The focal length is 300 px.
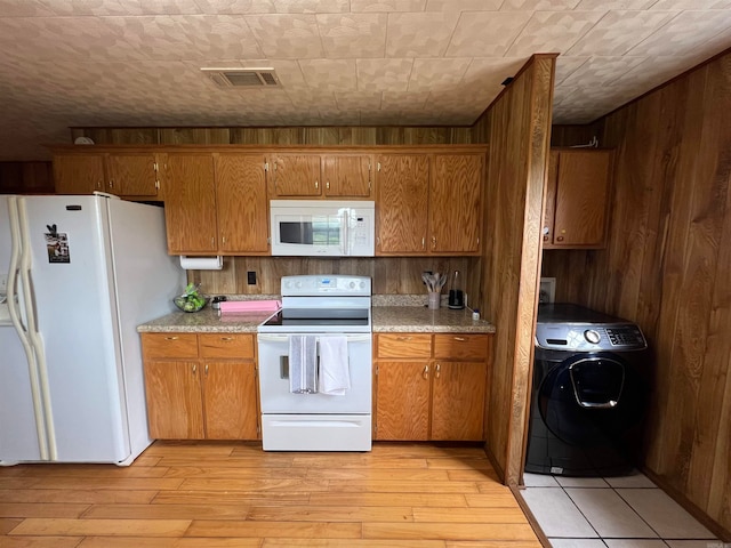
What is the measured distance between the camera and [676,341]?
1.86 m

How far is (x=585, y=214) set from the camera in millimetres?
2326

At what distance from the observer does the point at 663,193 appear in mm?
1955

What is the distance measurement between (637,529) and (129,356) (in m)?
3.28

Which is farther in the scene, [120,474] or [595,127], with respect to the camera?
[595,127]

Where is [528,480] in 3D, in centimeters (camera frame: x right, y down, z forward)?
(108, 137, 201)

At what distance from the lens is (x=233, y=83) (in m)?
1.94

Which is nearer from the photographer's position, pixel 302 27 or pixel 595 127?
pixel 302 27

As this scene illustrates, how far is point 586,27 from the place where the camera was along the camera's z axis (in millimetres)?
1446

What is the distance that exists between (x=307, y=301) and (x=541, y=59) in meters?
2.28

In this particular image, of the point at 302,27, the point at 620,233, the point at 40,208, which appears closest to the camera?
the point at 302,27

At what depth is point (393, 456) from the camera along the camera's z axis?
2.22 metres

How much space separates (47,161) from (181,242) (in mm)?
2735

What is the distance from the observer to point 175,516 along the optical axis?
1739mm

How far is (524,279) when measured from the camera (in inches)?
70.6

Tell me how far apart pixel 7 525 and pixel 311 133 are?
3.21 metres

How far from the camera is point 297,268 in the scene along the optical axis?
2.79 meters

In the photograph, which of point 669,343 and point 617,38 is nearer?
point 617,38

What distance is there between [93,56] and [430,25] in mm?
1785

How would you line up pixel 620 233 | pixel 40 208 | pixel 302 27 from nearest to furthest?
1. pixel 302 27
2. pixel 40 208
3. pixel 620 233

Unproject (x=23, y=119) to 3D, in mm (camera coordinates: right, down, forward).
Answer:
(-2738, -1239, 2432)

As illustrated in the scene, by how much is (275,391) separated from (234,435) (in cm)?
51

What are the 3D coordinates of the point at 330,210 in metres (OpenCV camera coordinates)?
(-0.28, -0.50, 2.41)
